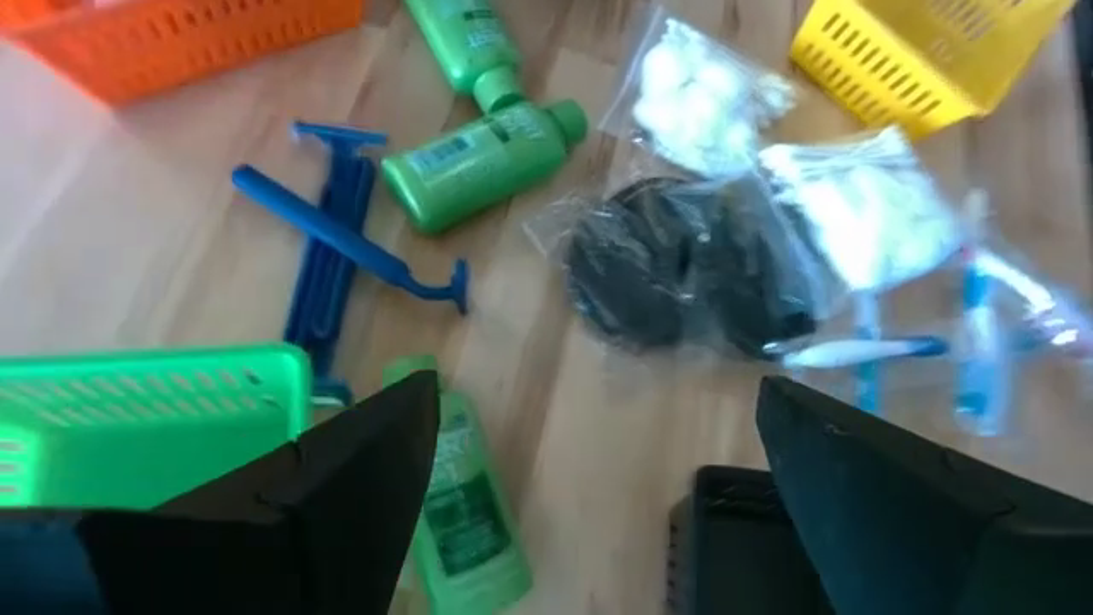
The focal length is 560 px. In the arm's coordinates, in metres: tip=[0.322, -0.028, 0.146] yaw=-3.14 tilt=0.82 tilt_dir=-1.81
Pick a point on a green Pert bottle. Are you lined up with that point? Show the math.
Green Pert bottle: pixel (490, 159)
Where the gripper would land if lowered straight down: (503, 490)
Gap right in the image ≈ -0.015 m
Gap up in the image ≈ 0.140 m
Image right, in the arm's axes = (cos(yaw), sin(yaw)) = (cos(-3.14), sin(-3.14)) = (-1.000, -0.002)
Image up, in the arm's axes = (-sin(yaw), cos(yaw)) = (0.002, -1.000)
Move = gap right × image right + gap up × image up = -0.015 × (-1.000, -0.002) + 0.140 × (0.002, -1.000) = (0.015, -0.140) m
New position = tip + move = (0.322, -0.028) + (0.015, -0.140) = (0.337, -0.168) m
Length of the move = √(0.015² + (-0.140)²) = 0.141 m
Lined up (within 0.02 m)? 0.141 ≥ 0.02, so no
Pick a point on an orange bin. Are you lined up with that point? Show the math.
Orange bin: pixel (130, 48)
Where the gripper would land if lowered straight down: (503, 490)
Gap right in the image ≈ -0.164 m
Gap up in the image ≈ 0.161 m
Image right, in the arm's axes = (cos(yaw), sin(yaw)) = (cos(-3.14), sin(-3.14)) = (-1.000, -0.002)
Image up, in the arm's axes = (-sin(yaw), cos(yaw)) = (0.002, -1.000)
Move = gap right × image right + gap up × image up = -0.164 × (-1.000, -0.002) + 0.161 × (0.002, -1.000) = (0.164, -0.161) m
New position = tip + move = (0.322, -0.028) + (0.164, -0.161) = (0.486, -0.189) m
Length of the move = √(0.164² + (-0.161)²) = 0.230 m
Lined up (within 0.02 m)? 0.230 ≥ 0.02, so no
